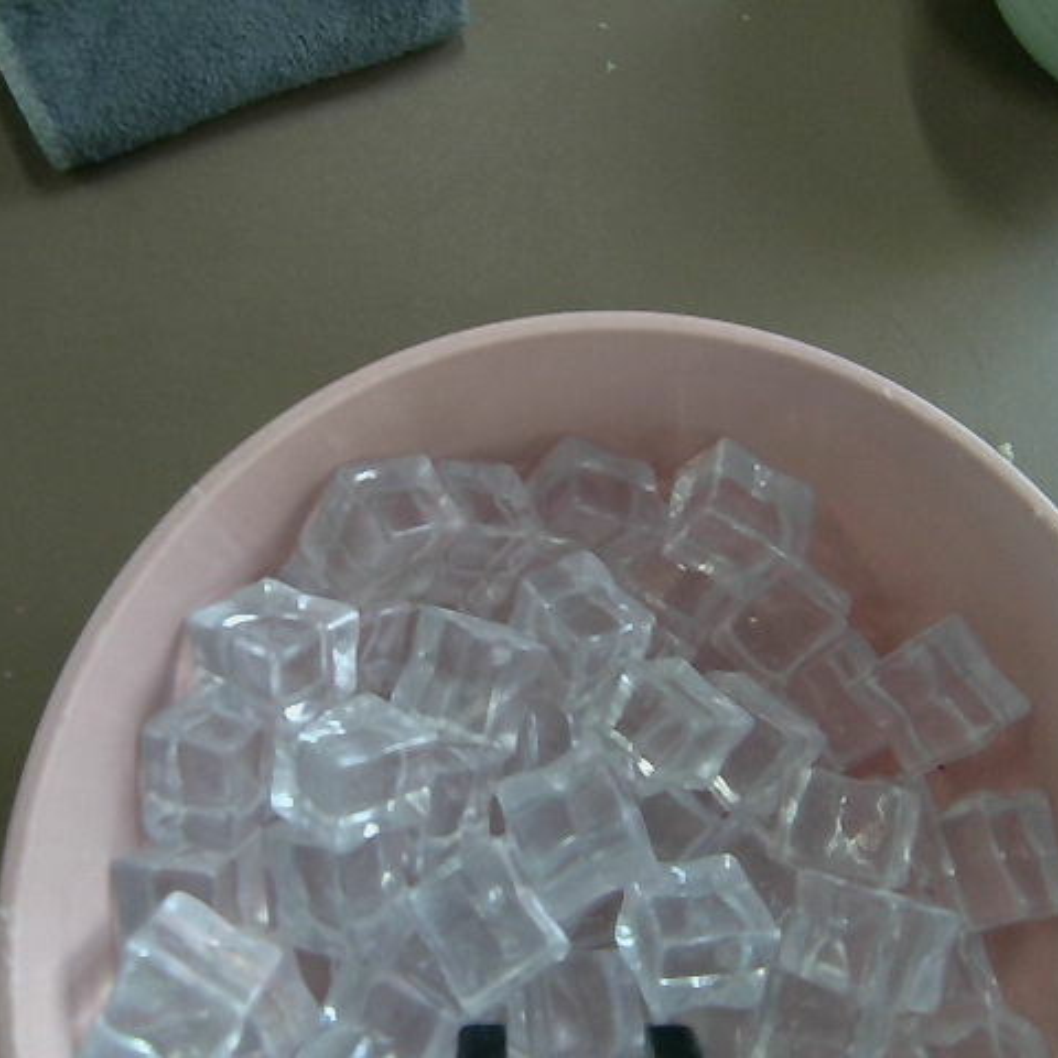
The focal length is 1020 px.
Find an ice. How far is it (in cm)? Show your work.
Position in the image: (695, 931)
Endpoints: (621, 951), (775, 923)
Apparent span = √((775 − 621)² + (951 − 923)²) = 157 px
Actual span ≈ 3.0 cm
Distance = focal length × actual span / apparent span = 1020 × 3.0 / 157 = 19.5 cm
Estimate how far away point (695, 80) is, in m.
0.301
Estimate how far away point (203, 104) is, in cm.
27.1
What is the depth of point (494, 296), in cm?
28.2
